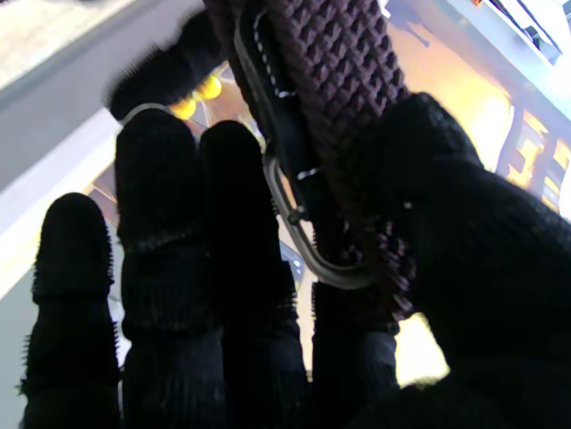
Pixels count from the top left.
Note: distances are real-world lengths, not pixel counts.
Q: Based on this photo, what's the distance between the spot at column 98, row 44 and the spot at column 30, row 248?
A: That's roughly 27.1cm.
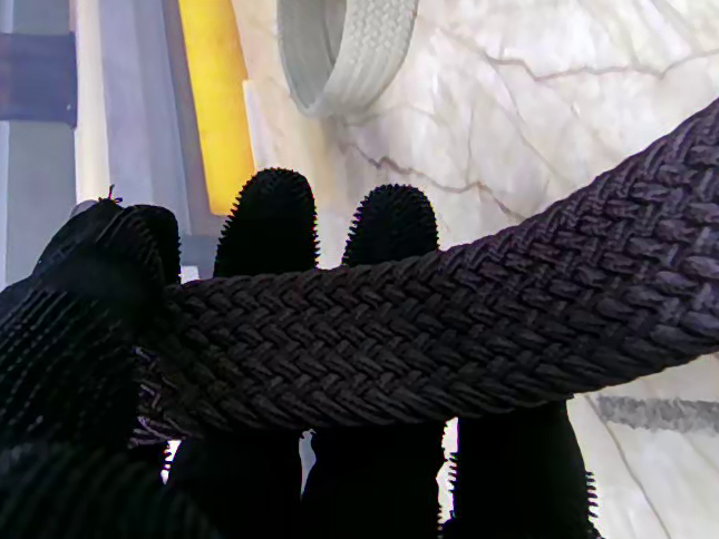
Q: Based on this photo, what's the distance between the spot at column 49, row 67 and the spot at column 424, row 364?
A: That's roughly 55.0cm.
